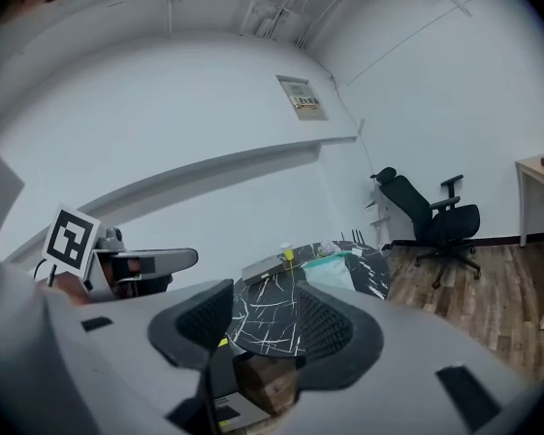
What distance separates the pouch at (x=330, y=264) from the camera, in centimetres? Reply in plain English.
Estimated at 41.5cm.

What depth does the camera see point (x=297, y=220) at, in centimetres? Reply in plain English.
It's 117.2cm away.

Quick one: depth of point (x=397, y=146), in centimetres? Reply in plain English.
I'd estimate 116.8cm.

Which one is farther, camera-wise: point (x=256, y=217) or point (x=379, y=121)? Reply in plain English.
Point (x=379, y=121) lies farther out.

